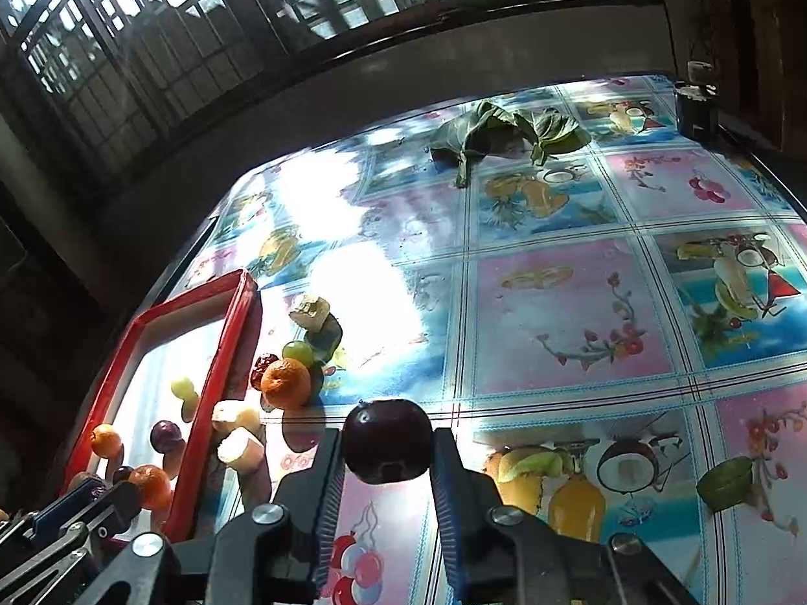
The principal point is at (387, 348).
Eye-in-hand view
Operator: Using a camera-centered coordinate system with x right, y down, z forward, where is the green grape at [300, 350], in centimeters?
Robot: (-6.3, 0.8, 29.4)
